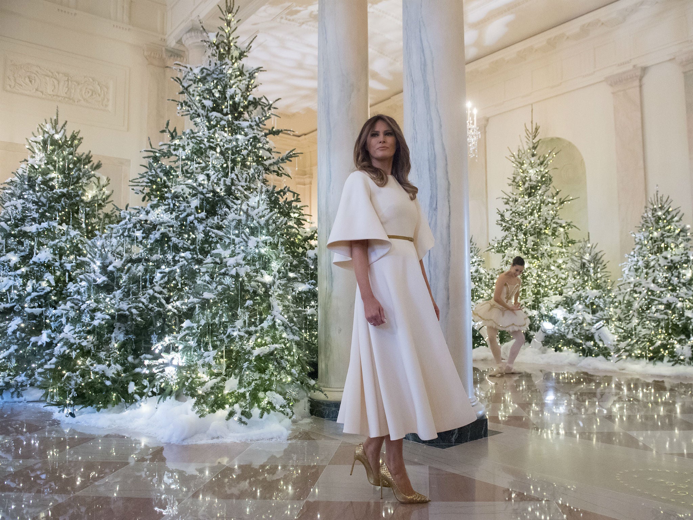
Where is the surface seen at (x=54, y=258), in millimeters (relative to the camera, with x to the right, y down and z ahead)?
(-3503, -22, 6258)

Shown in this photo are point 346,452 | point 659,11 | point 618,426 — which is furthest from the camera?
point 659,11

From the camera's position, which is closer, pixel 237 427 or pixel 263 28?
pixel 237 427

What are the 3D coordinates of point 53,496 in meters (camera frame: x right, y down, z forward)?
(-1.60, 1.29, 2.85)

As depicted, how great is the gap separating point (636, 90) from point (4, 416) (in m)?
12.5

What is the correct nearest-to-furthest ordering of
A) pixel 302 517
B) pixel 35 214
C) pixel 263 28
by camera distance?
pixel 302 517 < pixel 35 214 < pixel 263 28

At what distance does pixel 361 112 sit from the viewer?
5020 mm

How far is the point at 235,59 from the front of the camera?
19.3 ft

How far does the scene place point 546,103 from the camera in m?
13.0

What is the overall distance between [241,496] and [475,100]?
13.7m

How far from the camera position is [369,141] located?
2881mm

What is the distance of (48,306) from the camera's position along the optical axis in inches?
249

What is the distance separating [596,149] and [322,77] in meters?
9.34

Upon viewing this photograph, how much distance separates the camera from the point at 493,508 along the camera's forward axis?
8.64ft

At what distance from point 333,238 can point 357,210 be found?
190mm

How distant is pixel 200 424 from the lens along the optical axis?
164 inches

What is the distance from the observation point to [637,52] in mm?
11273

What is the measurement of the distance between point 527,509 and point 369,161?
6.51 ft

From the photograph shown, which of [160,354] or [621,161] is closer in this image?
[160,354]

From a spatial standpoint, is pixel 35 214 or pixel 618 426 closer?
pixel 618 426

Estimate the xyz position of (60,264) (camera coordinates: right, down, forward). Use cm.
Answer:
(-346, 5, 632)

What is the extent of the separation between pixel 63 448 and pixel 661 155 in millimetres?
11769

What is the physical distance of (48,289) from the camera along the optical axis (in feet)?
20.4
